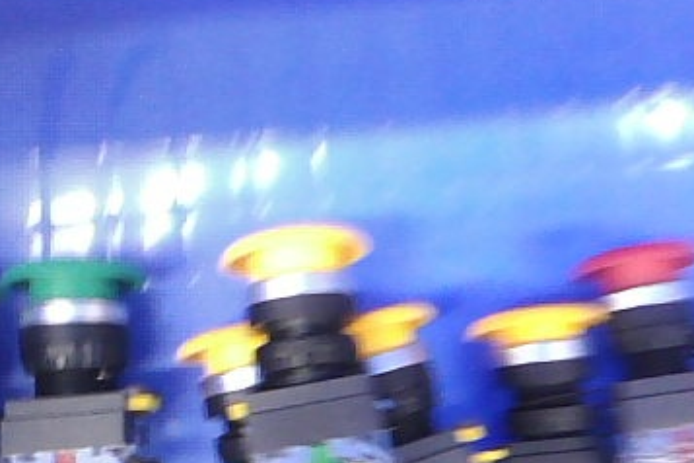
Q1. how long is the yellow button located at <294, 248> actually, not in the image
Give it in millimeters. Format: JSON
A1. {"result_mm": 39}

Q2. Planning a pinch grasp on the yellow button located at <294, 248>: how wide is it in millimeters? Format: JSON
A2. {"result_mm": 12}

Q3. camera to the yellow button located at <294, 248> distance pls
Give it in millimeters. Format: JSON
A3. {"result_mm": 241}

